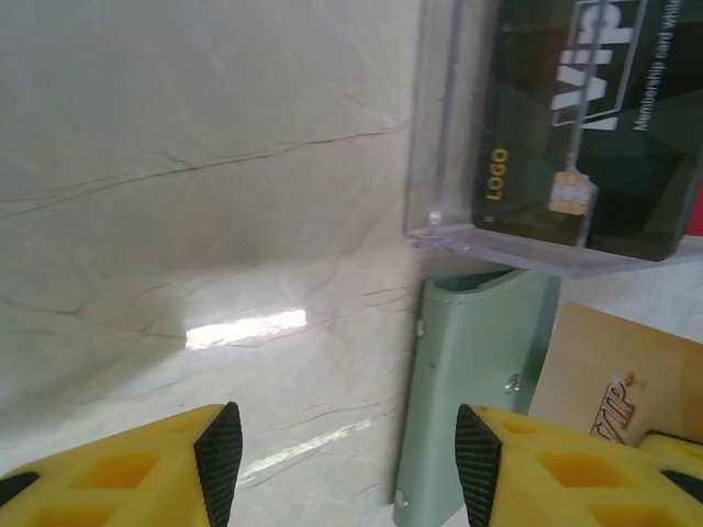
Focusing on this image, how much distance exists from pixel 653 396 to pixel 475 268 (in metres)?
0.07

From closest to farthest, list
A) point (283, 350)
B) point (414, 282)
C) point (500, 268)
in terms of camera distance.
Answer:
1. point (283, 350)
2. point (414, 282)
3. point (500, 268)

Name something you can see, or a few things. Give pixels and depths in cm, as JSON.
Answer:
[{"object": "tan card", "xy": [615, 379], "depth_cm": 14.9}, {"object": "table", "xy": [165, 220], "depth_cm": 9.5}]

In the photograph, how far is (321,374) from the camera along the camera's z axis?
0.14 meters

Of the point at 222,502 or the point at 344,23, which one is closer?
the point at 222,502

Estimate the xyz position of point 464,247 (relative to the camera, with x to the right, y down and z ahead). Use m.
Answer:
(0.036, -0.005, 0.130)

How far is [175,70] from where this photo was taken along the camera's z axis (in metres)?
0.09

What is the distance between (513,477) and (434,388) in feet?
0.28

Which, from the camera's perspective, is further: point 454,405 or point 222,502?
point 454,405

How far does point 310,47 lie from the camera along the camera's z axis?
0.10 m

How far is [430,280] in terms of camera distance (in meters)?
0.15

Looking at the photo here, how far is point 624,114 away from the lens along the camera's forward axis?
0.355ft

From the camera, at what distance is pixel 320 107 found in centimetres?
10.7

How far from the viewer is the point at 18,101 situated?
75 mm

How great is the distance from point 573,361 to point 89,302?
6.16 inches

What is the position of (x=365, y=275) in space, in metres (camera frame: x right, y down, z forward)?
(0.006, 0.003, 0.132)

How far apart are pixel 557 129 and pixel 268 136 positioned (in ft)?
0.26

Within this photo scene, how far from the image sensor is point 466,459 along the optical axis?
86 millimetres
